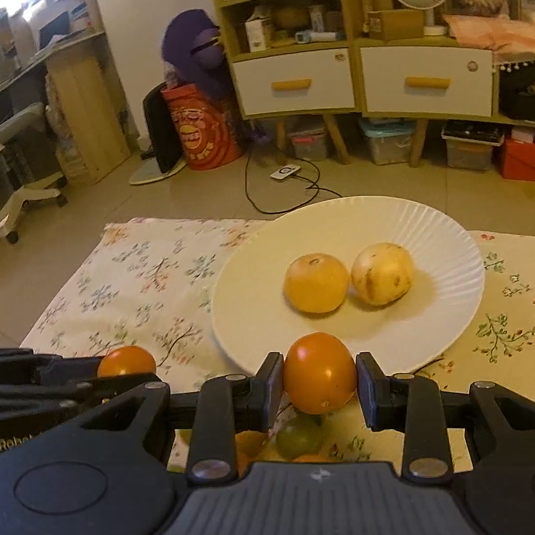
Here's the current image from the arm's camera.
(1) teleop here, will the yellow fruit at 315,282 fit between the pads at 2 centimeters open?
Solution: no
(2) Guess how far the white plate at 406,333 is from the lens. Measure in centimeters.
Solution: Its depth is about 24.4 centimeters.
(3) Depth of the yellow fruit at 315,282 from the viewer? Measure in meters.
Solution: That's 0.277 meters.
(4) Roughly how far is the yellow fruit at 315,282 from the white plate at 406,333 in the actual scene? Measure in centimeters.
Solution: The distance is about 7.8 centimeters.
